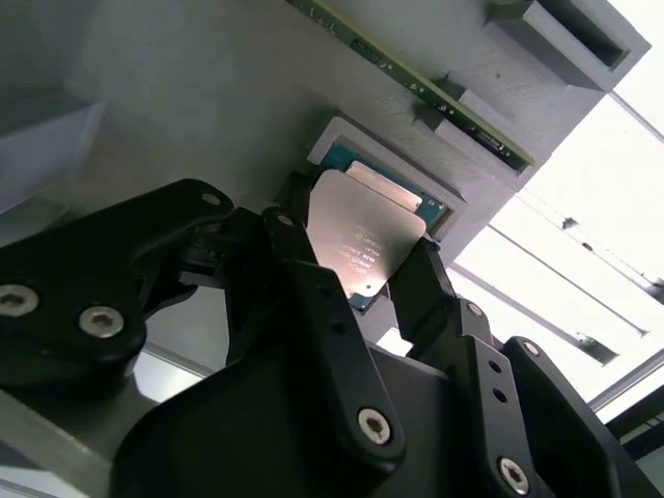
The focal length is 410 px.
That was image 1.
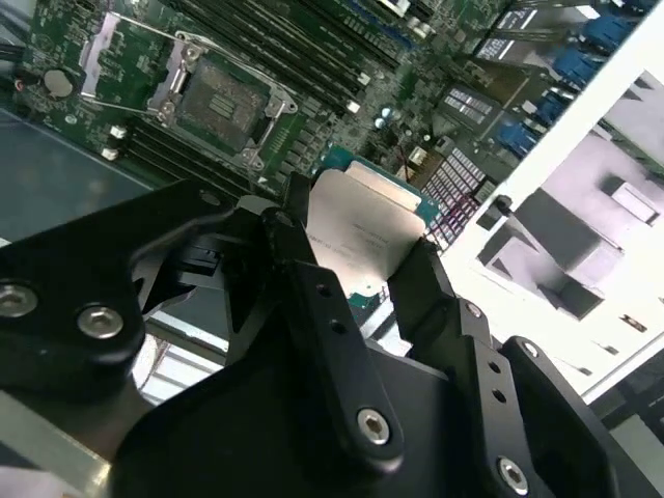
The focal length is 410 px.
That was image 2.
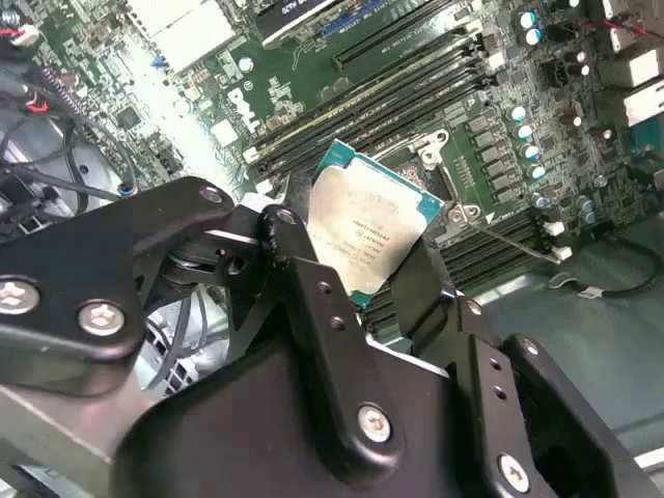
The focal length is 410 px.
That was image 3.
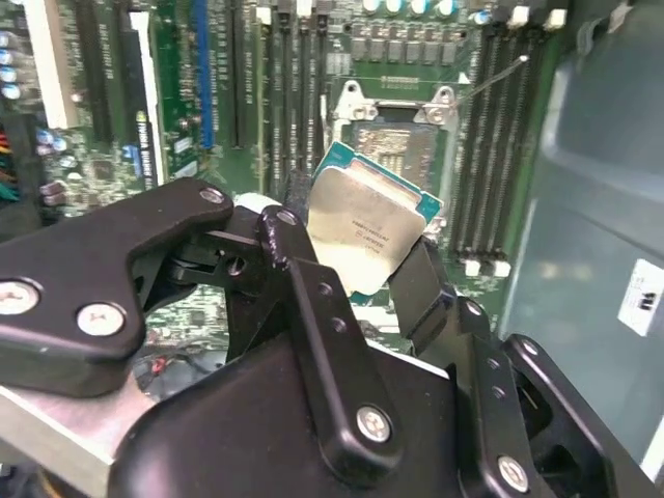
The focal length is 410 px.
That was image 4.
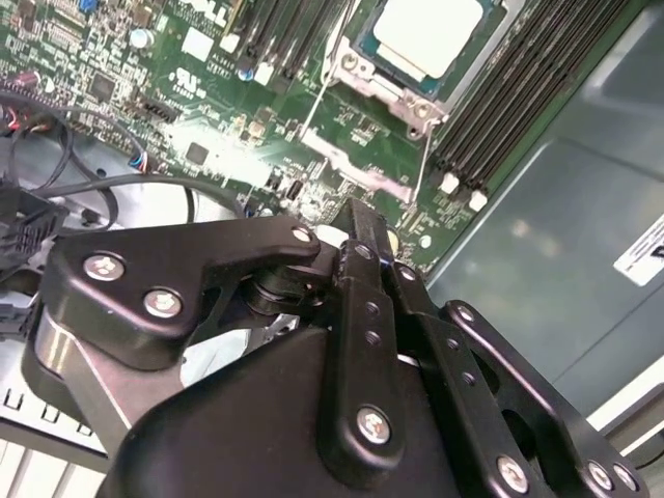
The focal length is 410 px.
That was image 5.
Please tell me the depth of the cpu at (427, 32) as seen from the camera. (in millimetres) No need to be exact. 205
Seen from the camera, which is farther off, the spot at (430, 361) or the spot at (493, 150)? spot at (493, 150)
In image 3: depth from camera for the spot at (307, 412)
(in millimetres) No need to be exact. 66
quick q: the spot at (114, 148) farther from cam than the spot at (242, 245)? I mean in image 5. yes
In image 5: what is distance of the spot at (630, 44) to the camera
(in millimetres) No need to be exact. 211
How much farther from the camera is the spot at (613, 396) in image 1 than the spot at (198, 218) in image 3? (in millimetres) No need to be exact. 122
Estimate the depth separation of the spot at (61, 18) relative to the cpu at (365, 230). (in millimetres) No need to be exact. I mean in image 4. 83
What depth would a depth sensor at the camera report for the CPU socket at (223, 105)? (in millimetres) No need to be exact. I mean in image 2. 327
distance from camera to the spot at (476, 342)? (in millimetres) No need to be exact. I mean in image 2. 99
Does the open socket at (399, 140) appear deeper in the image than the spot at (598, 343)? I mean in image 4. yes
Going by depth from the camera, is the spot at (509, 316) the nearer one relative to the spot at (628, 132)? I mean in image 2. no
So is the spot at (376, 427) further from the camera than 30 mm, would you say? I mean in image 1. yes
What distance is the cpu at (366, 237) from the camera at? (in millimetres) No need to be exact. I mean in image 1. 144
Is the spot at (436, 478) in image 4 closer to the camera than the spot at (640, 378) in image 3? yes
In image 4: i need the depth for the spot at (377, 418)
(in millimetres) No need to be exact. 62
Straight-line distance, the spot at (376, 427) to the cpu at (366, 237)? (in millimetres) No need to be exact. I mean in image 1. 88
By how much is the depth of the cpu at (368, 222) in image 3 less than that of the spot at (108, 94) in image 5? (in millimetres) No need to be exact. 79
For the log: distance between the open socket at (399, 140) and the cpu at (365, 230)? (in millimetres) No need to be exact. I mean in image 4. 129
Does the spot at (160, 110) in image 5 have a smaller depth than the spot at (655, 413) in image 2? yes
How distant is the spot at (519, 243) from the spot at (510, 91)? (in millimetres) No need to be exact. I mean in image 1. 66
